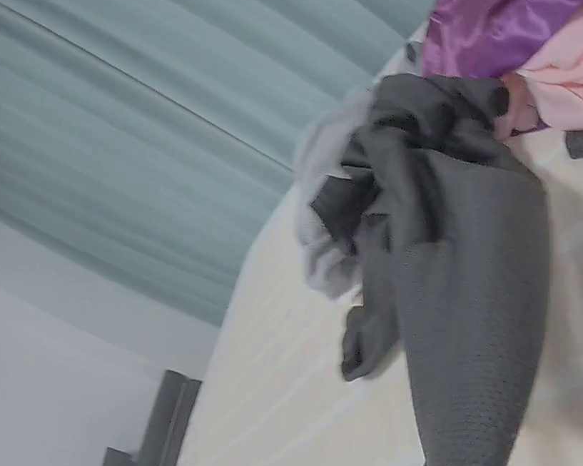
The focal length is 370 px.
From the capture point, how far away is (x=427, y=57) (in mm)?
316

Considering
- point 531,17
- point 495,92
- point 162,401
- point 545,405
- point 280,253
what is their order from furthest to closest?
1. point 162,401
2. point 280,253
3. point 495,92
4. point 531,17
5. point 545,405

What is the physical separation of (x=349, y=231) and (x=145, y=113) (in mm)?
1716

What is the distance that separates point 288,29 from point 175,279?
71.40 inches

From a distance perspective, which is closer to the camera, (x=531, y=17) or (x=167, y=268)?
(x=531, y=17)

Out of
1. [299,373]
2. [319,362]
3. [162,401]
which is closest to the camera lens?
[319,362]

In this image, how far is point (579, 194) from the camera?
168 millimetres

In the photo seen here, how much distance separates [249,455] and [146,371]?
2.548 meters

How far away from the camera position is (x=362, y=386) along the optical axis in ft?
0.949

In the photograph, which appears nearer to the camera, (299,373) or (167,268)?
(299,373)

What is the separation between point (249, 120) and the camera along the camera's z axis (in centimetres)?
170.6

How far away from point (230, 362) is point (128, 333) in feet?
6.729

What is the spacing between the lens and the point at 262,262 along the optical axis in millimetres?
1186

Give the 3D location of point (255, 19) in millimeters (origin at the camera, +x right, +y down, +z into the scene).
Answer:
(-180, -811, 1408)

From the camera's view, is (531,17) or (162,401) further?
(162,401)

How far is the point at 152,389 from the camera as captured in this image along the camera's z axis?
9.149ft

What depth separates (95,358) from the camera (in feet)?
8.973

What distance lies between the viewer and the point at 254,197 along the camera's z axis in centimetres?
199.8

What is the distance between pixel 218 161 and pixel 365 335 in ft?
5.643

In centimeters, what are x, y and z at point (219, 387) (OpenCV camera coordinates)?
(-20.0, 37.9, 92.8)

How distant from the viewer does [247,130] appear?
5.719 ft

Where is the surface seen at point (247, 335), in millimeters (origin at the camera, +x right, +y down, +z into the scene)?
(-107, 231, 865)

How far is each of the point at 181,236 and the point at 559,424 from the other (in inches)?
92.75
